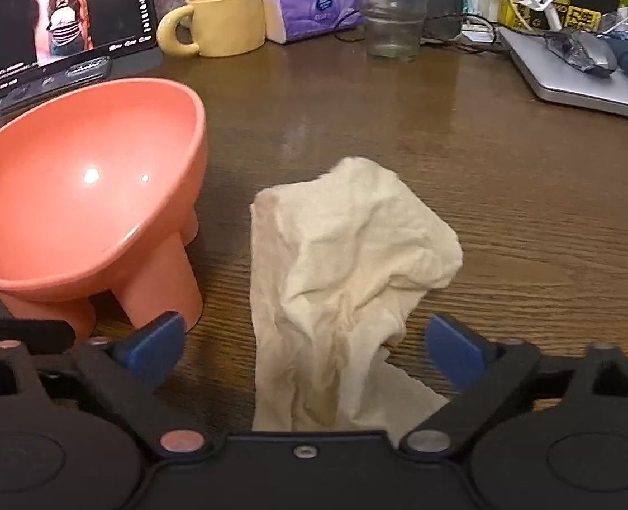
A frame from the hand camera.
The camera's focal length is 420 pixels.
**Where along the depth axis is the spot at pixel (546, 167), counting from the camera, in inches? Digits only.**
10.4

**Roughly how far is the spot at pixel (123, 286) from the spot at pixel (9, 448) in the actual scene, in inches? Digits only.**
4.5

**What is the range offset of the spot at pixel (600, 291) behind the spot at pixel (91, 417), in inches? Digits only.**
5.0

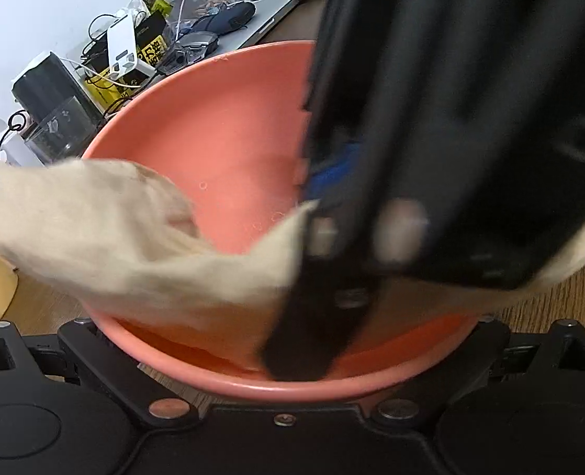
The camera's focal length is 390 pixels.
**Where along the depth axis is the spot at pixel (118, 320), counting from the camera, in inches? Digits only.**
3.1

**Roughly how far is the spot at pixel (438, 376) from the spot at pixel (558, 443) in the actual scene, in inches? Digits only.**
1.2

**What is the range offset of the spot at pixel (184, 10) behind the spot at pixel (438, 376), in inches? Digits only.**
22.8

